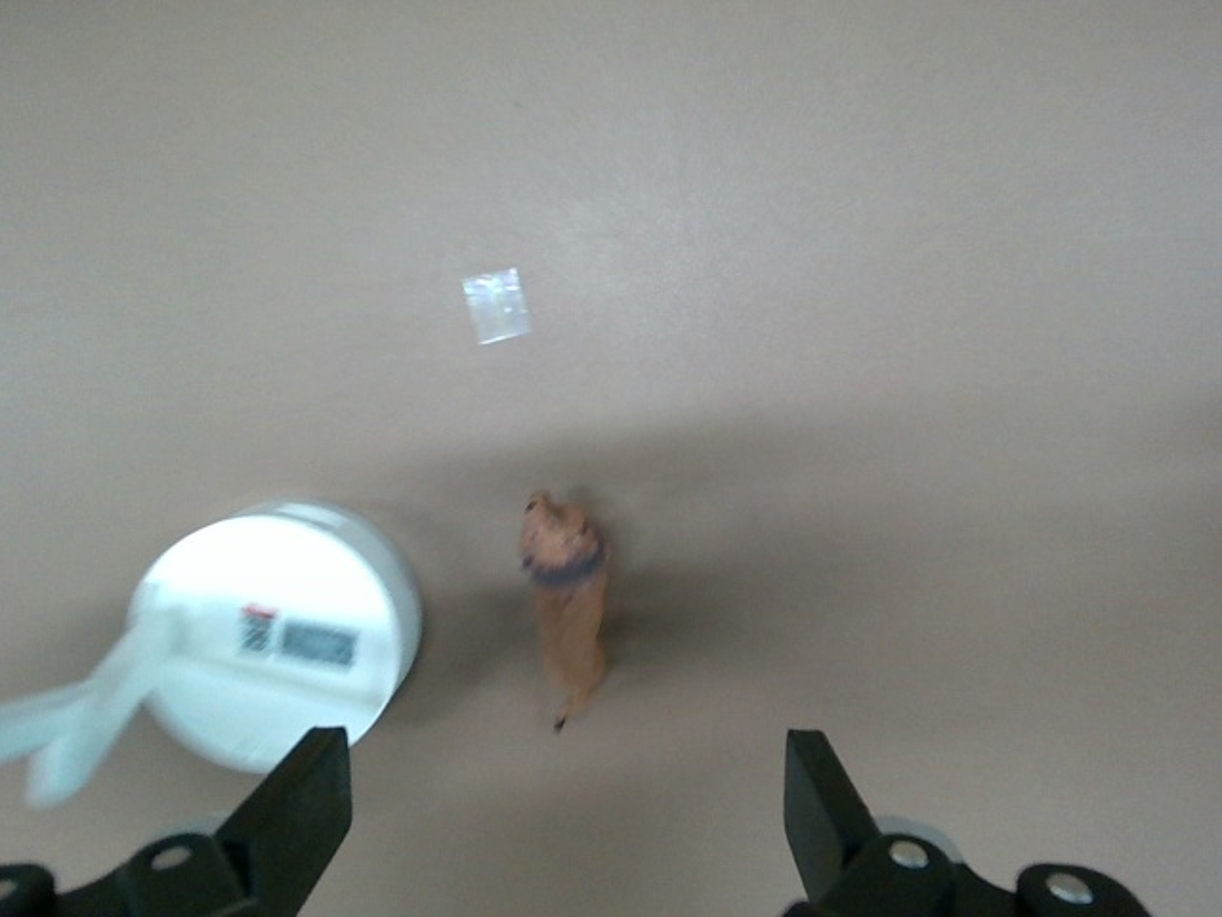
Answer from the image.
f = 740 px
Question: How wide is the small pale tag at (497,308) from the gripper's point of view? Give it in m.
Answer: 0.026

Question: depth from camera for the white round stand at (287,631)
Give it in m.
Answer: 0.329

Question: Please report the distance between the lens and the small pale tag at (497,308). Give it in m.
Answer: 0.335

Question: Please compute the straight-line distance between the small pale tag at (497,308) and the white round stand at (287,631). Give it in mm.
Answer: 173

